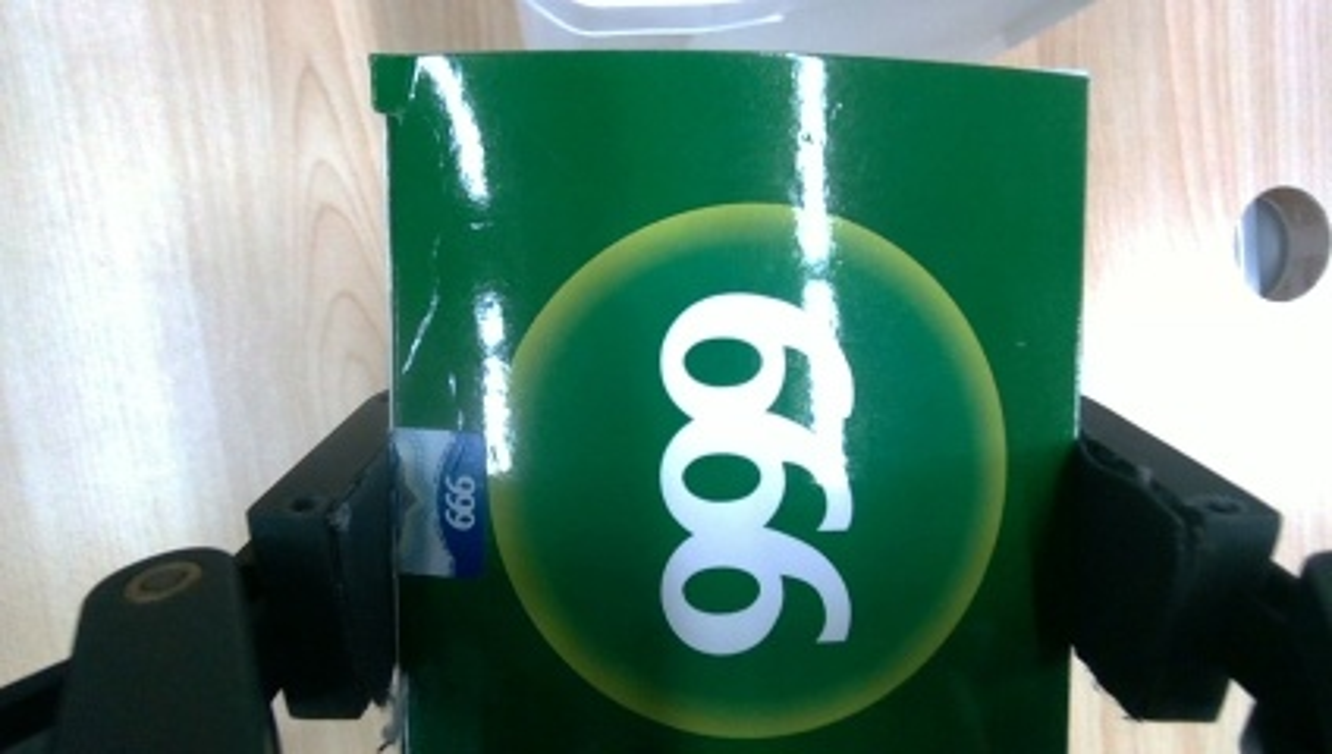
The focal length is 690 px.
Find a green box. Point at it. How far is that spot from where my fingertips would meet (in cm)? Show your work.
Where the fingertips would meet: pixel (718, 416), depth ≈ 11.2 cm
Green box: pixel (736, 249), depth ≈ 7.2 cm
Forward = object depth − fingertip depth = 7.2 − 11.2 = -4.0 cm
Right of the fingertips ≈ -0.1 cm
Down from the fingertips ≈ -2.0 cm
Straight-line distance = √(forward² + right² + down²) = √((-4.0)² + (-0.1)² + (-2.0)²) = 4.5 cm
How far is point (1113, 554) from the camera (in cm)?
7.3
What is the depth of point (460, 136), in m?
0.070
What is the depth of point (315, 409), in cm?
23.4
